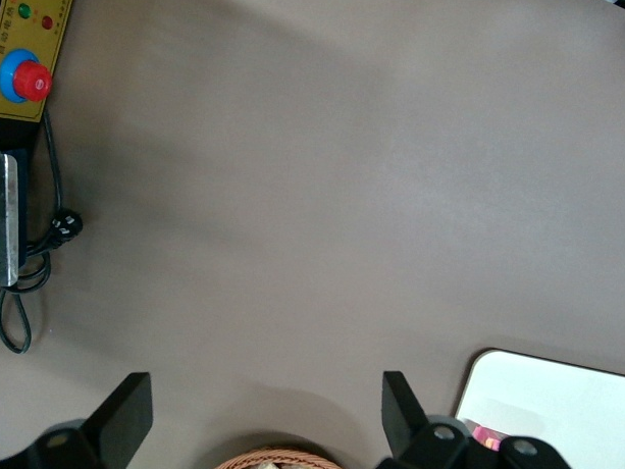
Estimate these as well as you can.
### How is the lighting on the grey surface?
The lighting is soft and uneven, with blurry shadows on the surface.

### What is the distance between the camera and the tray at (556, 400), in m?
0.557 metres.

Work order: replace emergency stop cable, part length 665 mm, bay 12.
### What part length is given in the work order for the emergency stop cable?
The part length given is 665 mm.

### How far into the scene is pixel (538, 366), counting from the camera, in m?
0.545 metres.

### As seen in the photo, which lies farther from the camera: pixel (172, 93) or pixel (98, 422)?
Pixel (172, 93).

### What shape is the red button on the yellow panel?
Round

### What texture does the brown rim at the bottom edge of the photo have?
It has a woven, wicker-like texture.

